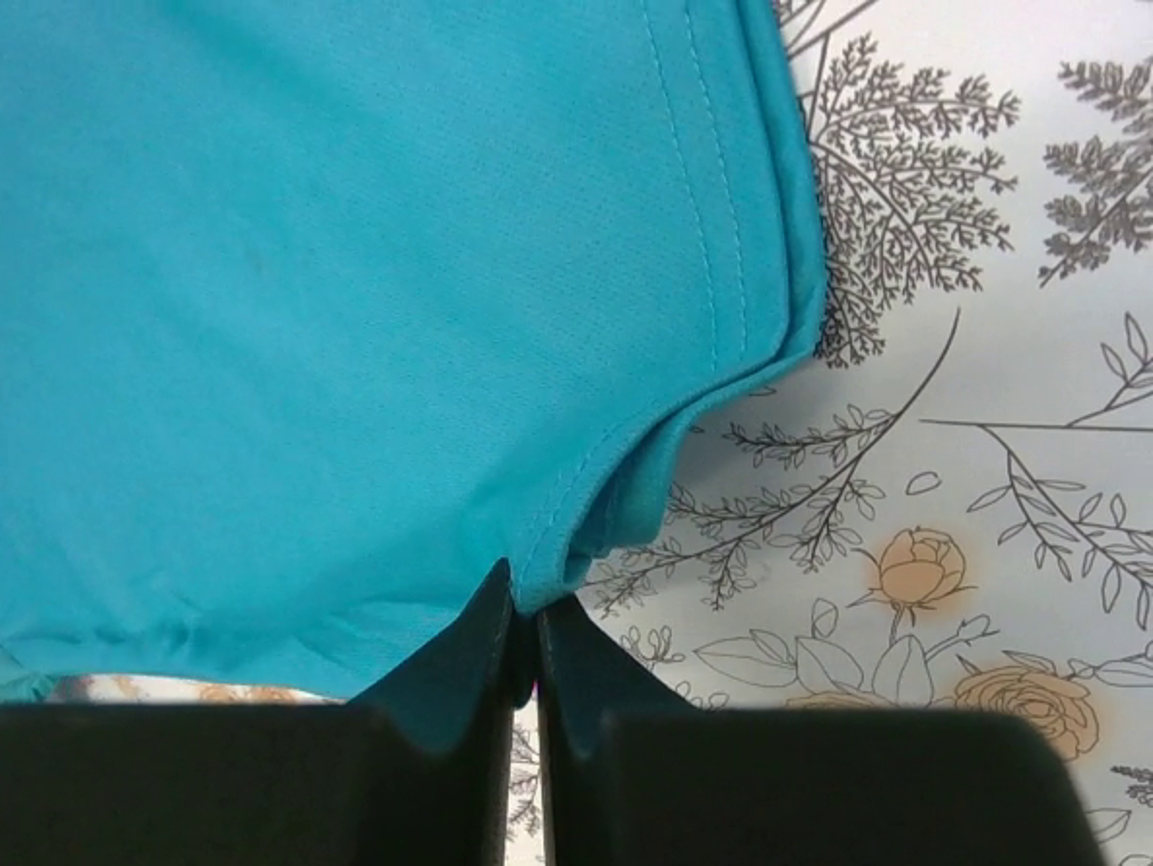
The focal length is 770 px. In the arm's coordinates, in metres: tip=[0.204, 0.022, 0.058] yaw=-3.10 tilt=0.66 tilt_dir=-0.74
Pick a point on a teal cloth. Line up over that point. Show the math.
Teal cloth: pixel (319, 305)
Where the gripper would land: (624, 479)
Error right in the image: about -0.095 m
Error up in the image: about 0.033 m
Image right, in the arm's axes = (cos(yaw), sin(yaw)) = (cos(-3.10), sin(-3.10)) = (-0.999, -0.042)
Image up, in the arm's axes = (-sin(yaw), cos(yaw)) = (0.042, -0.999)
Move = error right * image right + error up * image up = -0.095 * (-0.999, -0.042) + 0.033 * (0.042, -0.999) = (0.096, -0.029) m
Target = tip + move = (0.204, 0.022) + (0.096, -0.029) = (0.300, -0.007) m
Length of the move = sqrt(0.096^2 + (-0.029)^2) = 0.100 m
Already lined up (within 0.02 m)? 0.100 >= 0.02, so no
